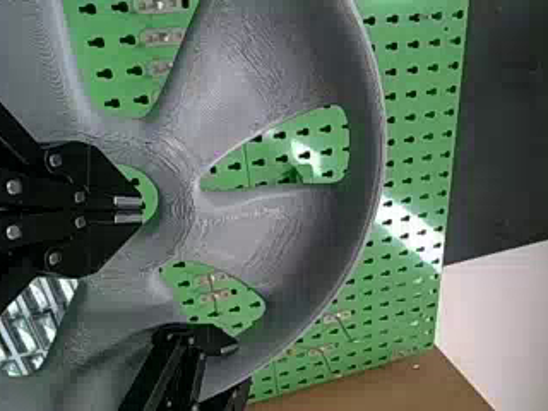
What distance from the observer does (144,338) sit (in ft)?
0.760

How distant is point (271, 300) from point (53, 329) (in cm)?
53.7

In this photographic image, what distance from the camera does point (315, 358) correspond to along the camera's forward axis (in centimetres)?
100.3

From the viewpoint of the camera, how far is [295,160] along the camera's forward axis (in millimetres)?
780

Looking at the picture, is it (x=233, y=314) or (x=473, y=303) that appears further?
(x=473, y=303)

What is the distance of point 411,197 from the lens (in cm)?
88.1

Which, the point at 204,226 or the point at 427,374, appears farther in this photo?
the point at 427,374

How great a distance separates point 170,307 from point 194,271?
0.605m

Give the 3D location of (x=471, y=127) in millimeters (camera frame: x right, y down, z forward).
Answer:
(510, -201, 930)

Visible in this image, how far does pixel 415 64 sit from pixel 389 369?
84.0 centimetres

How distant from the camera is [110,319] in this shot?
0.226 metres

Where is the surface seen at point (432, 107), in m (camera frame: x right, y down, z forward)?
(0.352, -0.219, 0.805)

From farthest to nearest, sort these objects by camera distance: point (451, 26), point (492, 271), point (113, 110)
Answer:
point (492, 271) → point (451, 26) → point (113, 110)

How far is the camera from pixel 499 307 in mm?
1236

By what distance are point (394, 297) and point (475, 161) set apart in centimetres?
42.5

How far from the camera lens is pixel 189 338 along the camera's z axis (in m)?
0.215

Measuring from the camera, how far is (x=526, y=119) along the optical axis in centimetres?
95.7
